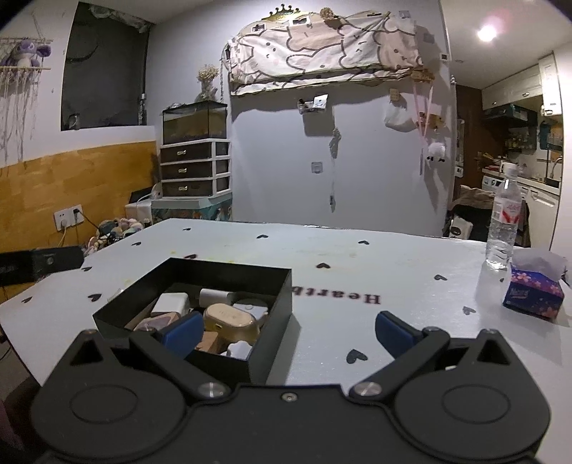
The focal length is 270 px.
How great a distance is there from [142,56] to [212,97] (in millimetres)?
719

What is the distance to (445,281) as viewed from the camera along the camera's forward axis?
0.430m

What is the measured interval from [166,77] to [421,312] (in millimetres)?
1717

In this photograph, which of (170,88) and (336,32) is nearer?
(336,32)

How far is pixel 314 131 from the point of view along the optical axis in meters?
1.167

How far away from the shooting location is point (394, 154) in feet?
3.611

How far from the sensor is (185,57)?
46.01 inches

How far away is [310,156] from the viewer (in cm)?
122.0

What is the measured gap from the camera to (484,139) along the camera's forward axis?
7.935 ft

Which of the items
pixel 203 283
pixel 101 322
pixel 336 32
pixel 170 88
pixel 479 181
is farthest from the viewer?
pixel 479 181

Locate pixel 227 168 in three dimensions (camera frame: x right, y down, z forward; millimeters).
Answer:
(-334, -409, 1314)

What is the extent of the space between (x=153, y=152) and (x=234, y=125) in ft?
1.893

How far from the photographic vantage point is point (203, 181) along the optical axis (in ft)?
3.873

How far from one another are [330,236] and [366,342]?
1.283 feet

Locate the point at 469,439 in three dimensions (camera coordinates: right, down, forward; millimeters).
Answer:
(34, 37, 33)

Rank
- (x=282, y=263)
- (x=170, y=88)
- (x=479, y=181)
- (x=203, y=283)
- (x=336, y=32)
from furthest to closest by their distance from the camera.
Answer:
1. (x=479, y=181)
2. (x=170, y=88)
3. (x=336, y=32)
4. (x=282, y=263)
5. (x=203, y=283)

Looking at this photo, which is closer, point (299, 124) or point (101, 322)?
point (101, 322)

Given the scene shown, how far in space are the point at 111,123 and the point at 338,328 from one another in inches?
60.96

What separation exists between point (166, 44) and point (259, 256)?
1604mm

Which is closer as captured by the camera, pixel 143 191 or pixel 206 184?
pixel 206 184

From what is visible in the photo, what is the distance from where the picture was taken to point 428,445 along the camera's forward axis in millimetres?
35

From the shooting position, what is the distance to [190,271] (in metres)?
0.378

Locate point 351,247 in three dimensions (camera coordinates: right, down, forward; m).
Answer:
(0.136, -0.001, 0.597)
